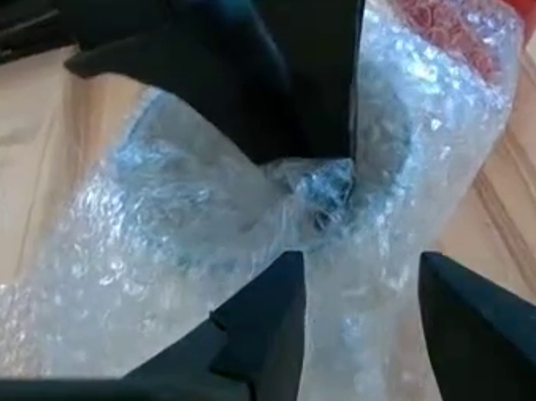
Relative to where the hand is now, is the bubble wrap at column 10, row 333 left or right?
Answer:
left
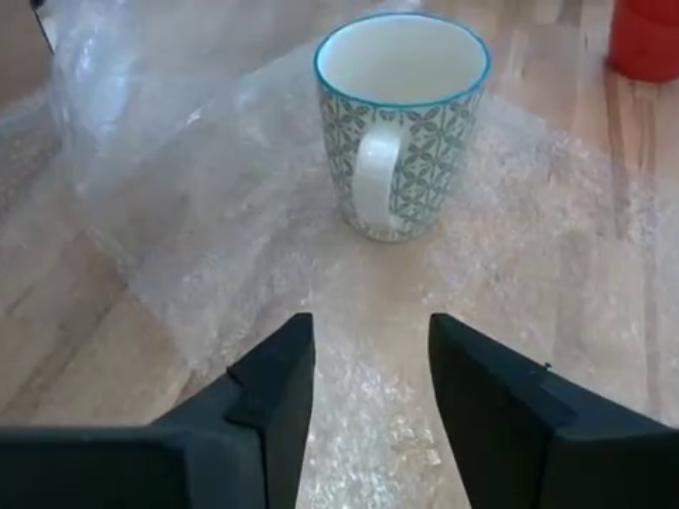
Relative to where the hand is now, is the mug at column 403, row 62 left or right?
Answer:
right
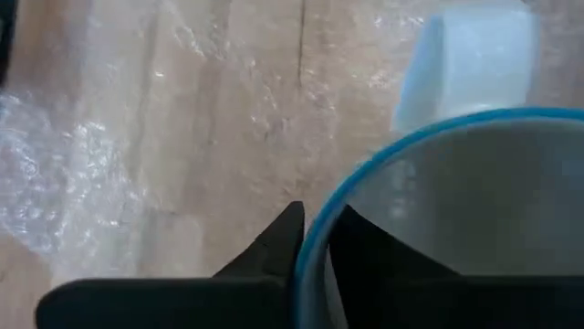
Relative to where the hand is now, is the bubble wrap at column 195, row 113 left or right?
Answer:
left
